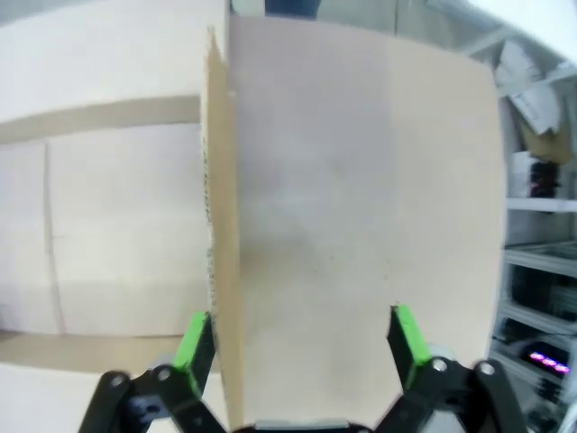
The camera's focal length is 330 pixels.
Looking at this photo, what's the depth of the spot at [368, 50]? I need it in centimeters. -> ~37.5 centimeters
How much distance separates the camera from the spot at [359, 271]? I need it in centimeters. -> ~39.4 centimeters
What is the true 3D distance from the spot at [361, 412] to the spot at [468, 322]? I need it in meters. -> ~0.213 meters
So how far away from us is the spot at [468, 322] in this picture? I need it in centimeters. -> ~44.0 centimeters
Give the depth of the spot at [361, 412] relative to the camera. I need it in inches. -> ~16.4 inches
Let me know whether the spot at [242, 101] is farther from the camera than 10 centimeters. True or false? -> true
